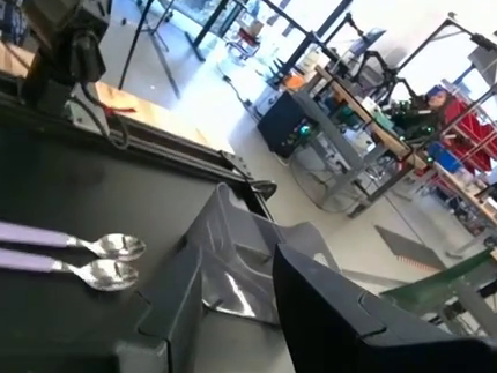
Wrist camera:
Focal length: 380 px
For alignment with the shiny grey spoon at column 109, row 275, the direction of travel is left.
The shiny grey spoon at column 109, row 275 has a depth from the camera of 35.6 centimeters.
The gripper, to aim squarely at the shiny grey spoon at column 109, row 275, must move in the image down.
